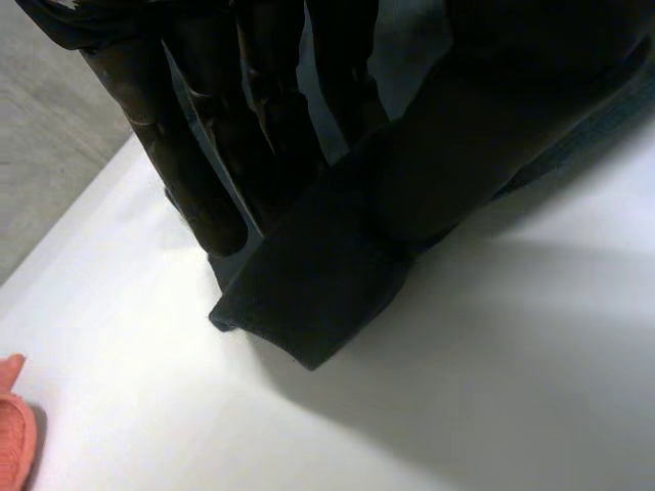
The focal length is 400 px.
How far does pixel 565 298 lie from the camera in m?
0.10

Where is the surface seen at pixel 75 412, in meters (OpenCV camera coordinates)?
(-0.129, 0.084, 0.203)

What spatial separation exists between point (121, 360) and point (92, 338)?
53 millimetres

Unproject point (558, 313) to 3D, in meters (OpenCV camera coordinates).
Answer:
(0.058, 0.016, 0.101)

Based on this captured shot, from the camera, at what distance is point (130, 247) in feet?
1.01

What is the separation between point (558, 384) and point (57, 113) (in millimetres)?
661

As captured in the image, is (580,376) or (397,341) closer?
(580,376)

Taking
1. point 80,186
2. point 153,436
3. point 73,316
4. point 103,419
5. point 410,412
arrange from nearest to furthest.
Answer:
point 410,412
point 153,436
point 103,419
point 73,316
point 80,186

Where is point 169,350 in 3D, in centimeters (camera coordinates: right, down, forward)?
(-7.5, 4.8, 18.9)

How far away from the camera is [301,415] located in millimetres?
125

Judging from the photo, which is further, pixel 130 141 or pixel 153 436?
pixel 130 141

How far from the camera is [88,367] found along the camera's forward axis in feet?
0.74

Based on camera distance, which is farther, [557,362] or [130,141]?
[130,141]

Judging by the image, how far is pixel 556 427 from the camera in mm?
87

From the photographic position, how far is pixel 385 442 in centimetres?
10.5

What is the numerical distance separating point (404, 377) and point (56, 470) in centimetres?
17.3

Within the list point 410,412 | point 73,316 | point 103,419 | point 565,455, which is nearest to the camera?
point 565,455

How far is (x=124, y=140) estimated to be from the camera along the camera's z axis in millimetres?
611

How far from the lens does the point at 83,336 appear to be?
257 mm

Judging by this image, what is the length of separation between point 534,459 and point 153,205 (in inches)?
12.85

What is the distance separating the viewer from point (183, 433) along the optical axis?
149 mm

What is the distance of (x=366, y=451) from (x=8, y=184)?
60.8cm
